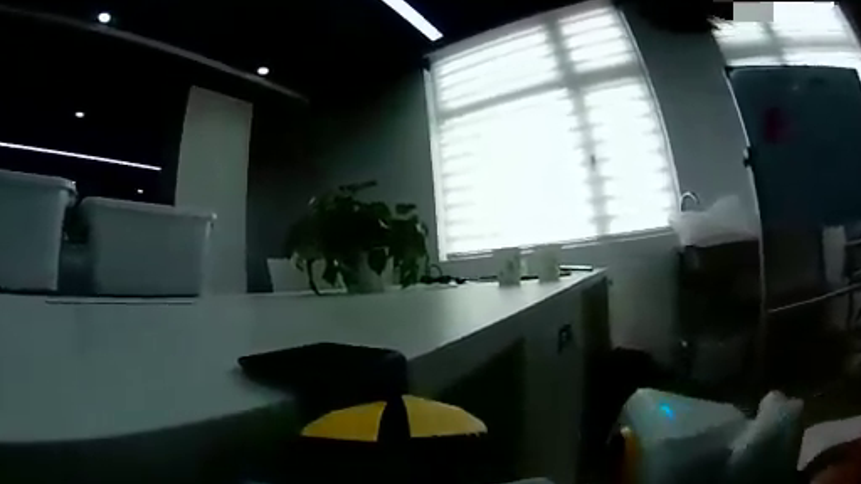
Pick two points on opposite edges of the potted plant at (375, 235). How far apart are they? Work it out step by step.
Real size ≈ 40.9 cm
Edges: (286, 246), (426, 230)
Size in pixels = √((426 - 286)² + (246 - 230)²) = 141 px
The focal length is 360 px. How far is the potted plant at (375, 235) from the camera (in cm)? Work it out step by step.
Depth = focal length · real size / size in pixels = 360 · 40.9 / 141 = 104.4 cm
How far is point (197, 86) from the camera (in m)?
2.824
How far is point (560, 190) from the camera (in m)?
2.169
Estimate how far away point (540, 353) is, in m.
0.321
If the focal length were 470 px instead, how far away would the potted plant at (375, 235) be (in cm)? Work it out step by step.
Depth = focal length · real size / size in pixels = 470 · 40.9 / 141 = 136.3 cm
